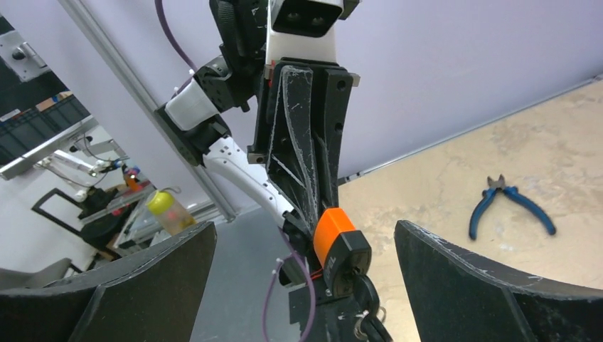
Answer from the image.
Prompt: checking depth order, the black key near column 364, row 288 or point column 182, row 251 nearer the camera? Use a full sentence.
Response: Depth-wise, of the black key near column 364, row 288 and point column 182, row 251, the nearer is point column 182, row 251.

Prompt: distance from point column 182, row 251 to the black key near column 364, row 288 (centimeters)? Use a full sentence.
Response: The distance of point column 182, row 251 from the black key near column 364, row 288 is about 11.1 centimeters.

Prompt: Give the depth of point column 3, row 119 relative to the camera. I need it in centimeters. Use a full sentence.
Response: The camera sees point column 3, row 119 at a depth of 85.3 centimeters.

